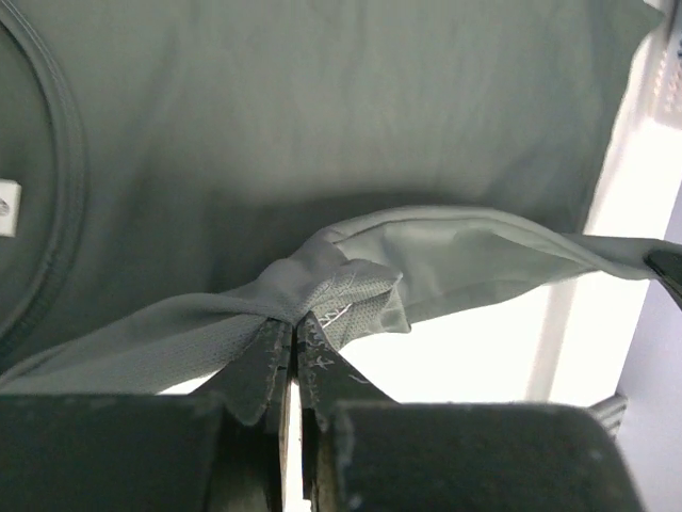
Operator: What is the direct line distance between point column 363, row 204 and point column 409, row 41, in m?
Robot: Approximately 0.111 meters.
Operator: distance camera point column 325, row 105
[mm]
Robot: Approximately 281 millimeters.
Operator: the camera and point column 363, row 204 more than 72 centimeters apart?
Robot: No.
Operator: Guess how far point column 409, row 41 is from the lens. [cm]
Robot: Approximately 30.8 centimeters.
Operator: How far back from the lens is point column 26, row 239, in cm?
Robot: Approximately 20.1 centimeters.
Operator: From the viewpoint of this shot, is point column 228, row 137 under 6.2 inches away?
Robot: No.
